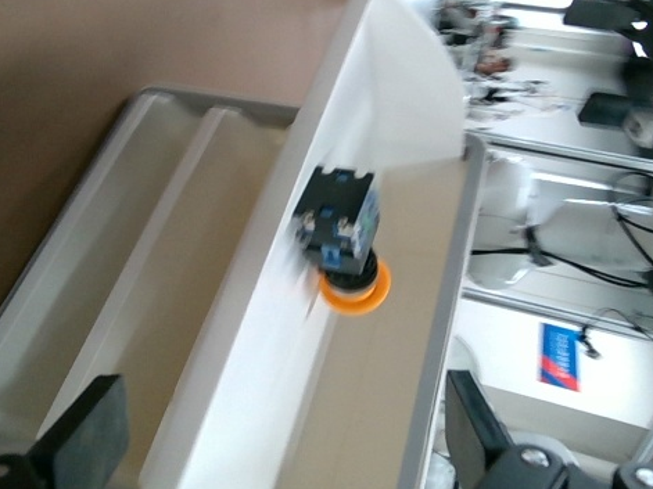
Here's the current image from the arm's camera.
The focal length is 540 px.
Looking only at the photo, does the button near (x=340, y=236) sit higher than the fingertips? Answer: Yes.
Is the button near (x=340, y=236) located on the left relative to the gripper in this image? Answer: No.
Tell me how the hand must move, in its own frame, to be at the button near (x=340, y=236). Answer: Right by 1.9 cm / up by 2.4 cm / forward by 10.8 cm.
